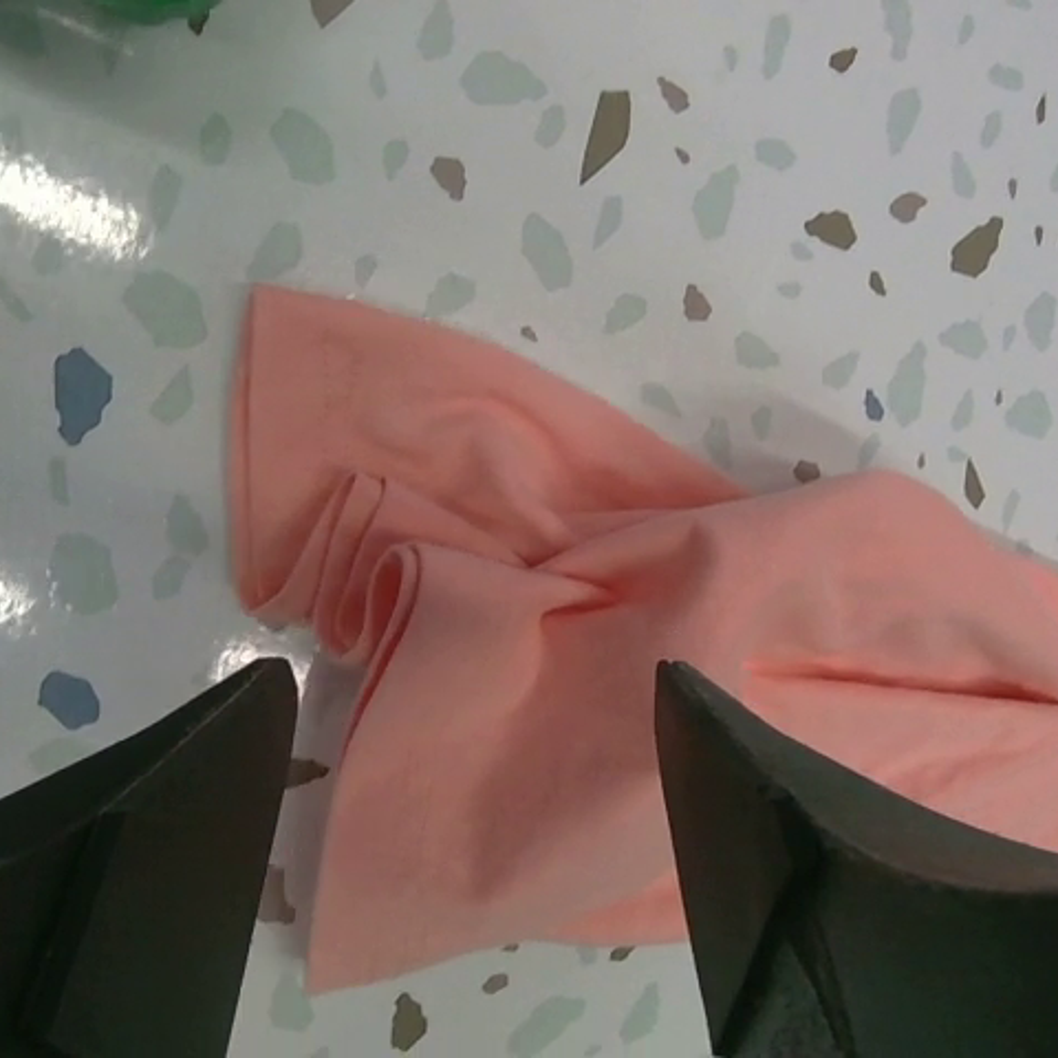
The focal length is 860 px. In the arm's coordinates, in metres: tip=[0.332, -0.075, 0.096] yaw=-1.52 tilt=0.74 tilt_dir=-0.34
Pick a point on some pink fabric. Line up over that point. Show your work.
Pink fabric: at (477, 530)
Where the gripper would land: (407, 609)
Error right in the image ~ 0.022 m
Error up in the image ~ 0.014 m
Image right, in the arm's axes = (cos(yaw), sin(yaw)) = (cos(-1.52), sin(-1.52)) = (0.051, -0.999)
Image up, in the arm's axes = (-sin(yaw), cos(yaw)) = (0.999, 0.051)
Move = error right * image right + error up * image up = 0.022 * (0.051, -0.999) + 0.014 * (0.999, 0.051) = (0.015, -0.021) m
Target = tip + move = (0.332, -0.075) + (0.015, -0.021) = (0.347, -0.096) m
Length of the move = sqrt(0.015**2 + (-0.021)**2) = 0.026 m
Lined up before moving (within 0.02 m)? 0.026 >= 0.02, so no
